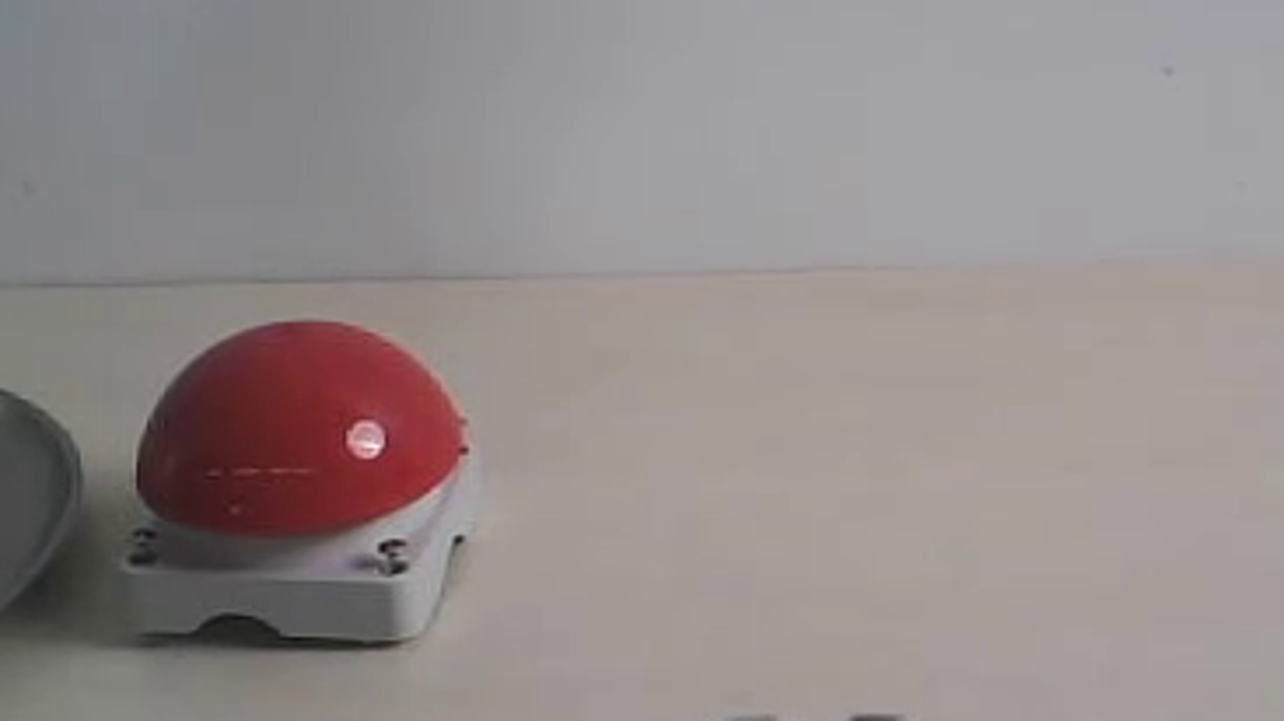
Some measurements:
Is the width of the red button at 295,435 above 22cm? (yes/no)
no
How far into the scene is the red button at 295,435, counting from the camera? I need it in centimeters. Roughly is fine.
47cm
